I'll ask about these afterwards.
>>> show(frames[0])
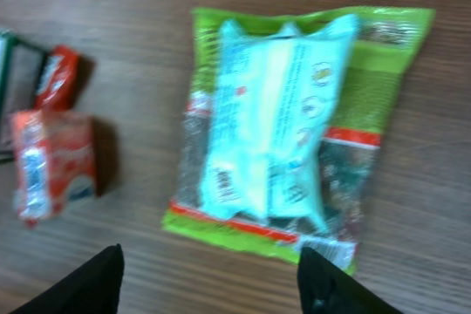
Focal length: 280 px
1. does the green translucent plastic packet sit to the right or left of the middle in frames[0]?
Right.
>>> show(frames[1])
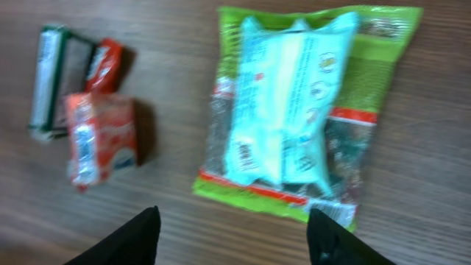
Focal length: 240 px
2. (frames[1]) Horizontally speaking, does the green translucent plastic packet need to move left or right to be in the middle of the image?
Left.
